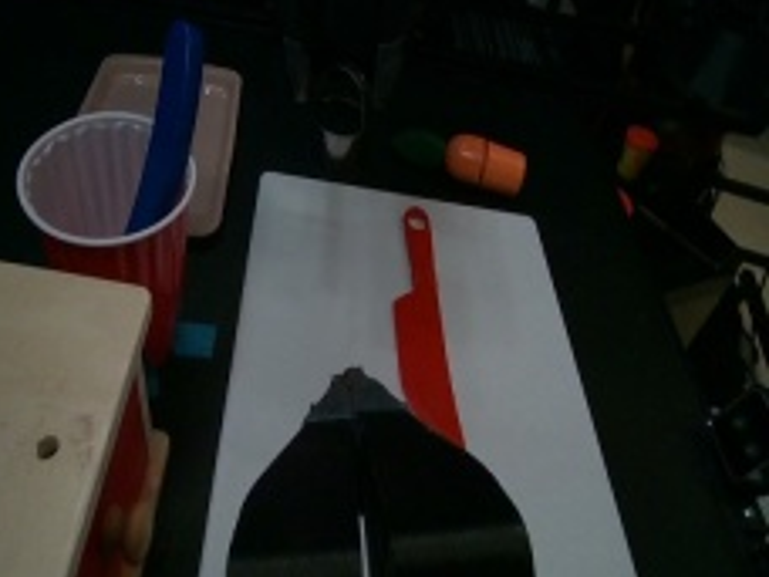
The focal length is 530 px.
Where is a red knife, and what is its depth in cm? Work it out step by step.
Position in the image: (423, 355)
Edge pixels: (397, 333), (440, 327)
Span in pixels = √((440 − 397)² + (333 − 327)²) = 43 px
True span ≈ 3.8 cm
Depth = focal length × true span ÷ span in pixels = 530 × 3.8 ÷ 43 = 46.8 cm
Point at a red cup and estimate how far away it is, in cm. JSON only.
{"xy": [79, 183], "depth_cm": 35.1}
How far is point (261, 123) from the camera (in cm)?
60.1
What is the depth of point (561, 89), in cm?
74.9
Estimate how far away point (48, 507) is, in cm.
20.7
